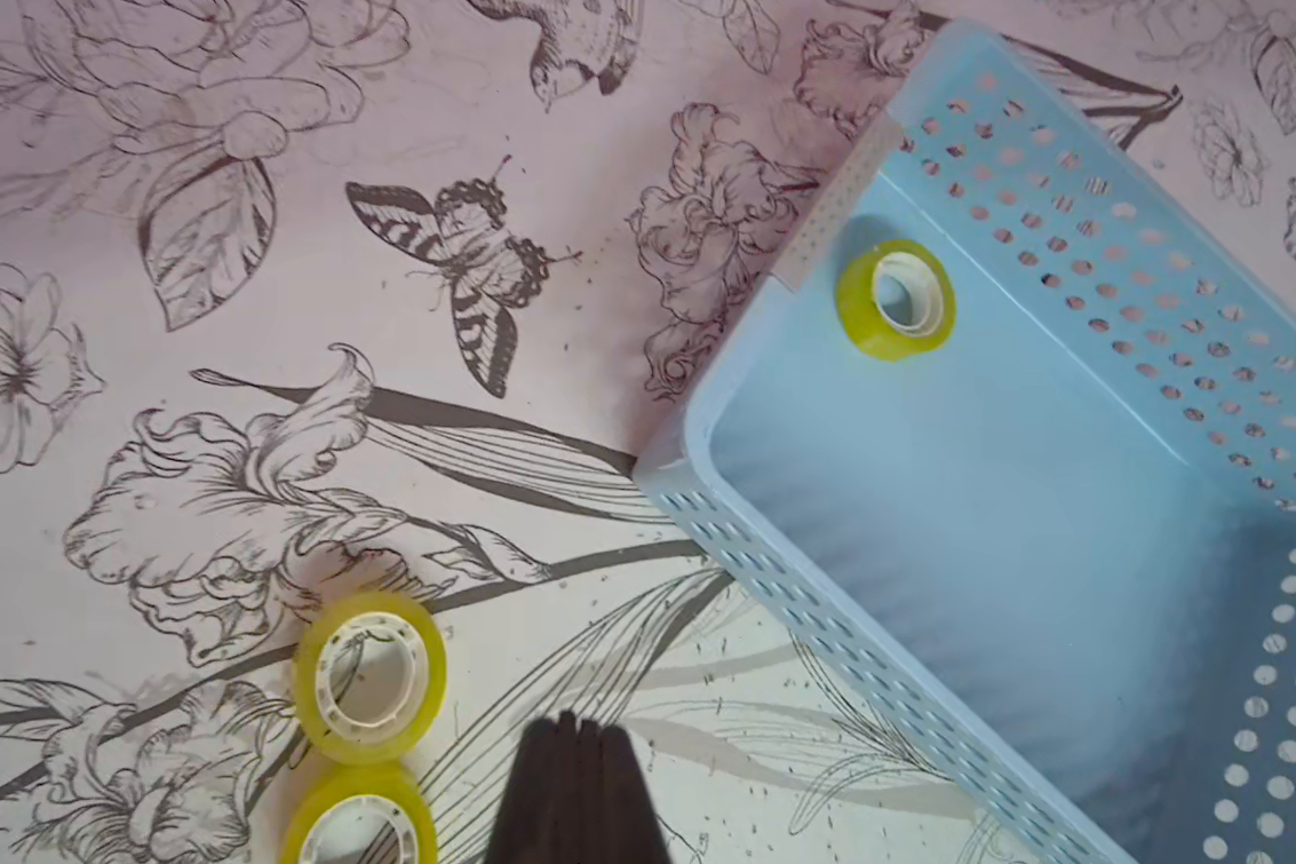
Which side of the big yellow tape roll at 368,654 needs a block so the small yellow tape roll at 895,272 can't slide sideways into it, left or right, from the camera's view?

Right

In a right-to-left scan of the image, is the blue basket at 1100,530 met before or after the midpoint?

Before

Scanning this photo from top to bottom, which of the big yellow tape roll at 368,654 or the small yellow tape roll at 895,272 do you reach last?

The big yellow tape roll

Would pulling the small yellow tape roll at 895,272 toward the big yellow tape roll at 368,654 mean dragging it to the right in the image?

No

If a crop mistakenly cut the part of the blue basket at 1100,530 out of the photo, which half was removed, left or right?

Right

Rotate this image 180 degrees: would the big yellow tape roll at 368,654 then appear lower than the small yellow tape roll at 895,272?

No

